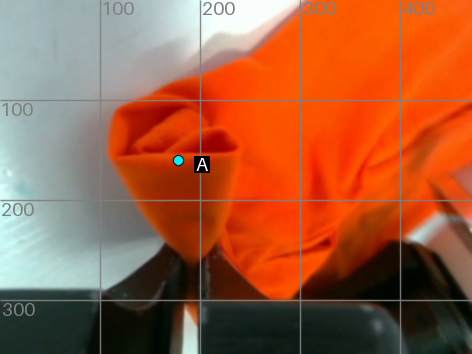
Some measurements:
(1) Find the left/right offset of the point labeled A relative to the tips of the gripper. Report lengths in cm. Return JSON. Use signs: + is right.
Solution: {"right_cm": -0.4}
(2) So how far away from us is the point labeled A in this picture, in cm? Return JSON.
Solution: {"estimate_cm": 10.7}
